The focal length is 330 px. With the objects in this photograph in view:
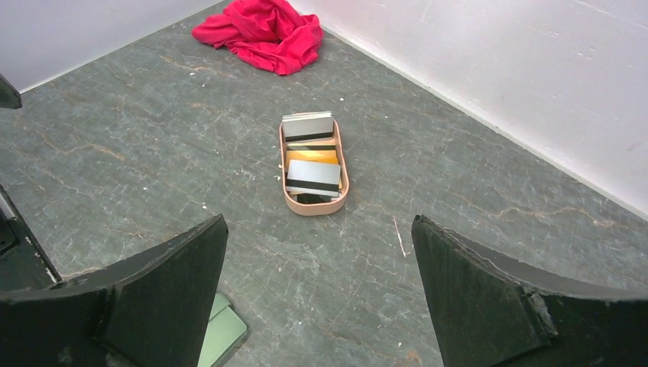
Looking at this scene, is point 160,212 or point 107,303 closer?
point 107,303

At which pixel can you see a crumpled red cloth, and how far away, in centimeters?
[264,30], 69.8 centimeters

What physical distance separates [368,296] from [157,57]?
26.31 inches

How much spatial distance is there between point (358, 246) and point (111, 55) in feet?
2.247

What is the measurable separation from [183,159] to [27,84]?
0.449 meters

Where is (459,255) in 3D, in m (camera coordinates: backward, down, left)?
(-0.099, 0.021, -0.041)

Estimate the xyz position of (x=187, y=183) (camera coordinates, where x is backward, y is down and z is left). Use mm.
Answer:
(-553, -1, 226)

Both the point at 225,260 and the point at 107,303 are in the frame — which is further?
the point at 225,260

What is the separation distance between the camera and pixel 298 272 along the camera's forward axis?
1.567ft

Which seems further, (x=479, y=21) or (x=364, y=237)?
(x=479, y=21)

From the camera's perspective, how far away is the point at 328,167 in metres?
0.550

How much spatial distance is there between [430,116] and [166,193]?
0.507m

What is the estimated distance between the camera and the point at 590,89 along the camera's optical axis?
51.1 centimetres

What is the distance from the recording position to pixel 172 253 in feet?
0.319

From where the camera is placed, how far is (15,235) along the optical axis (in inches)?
19.31

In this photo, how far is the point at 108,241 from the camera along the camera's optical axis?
494 mm

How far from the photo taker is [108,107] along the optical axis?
642mm

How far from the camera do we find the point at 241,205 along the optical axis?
21.05 inches
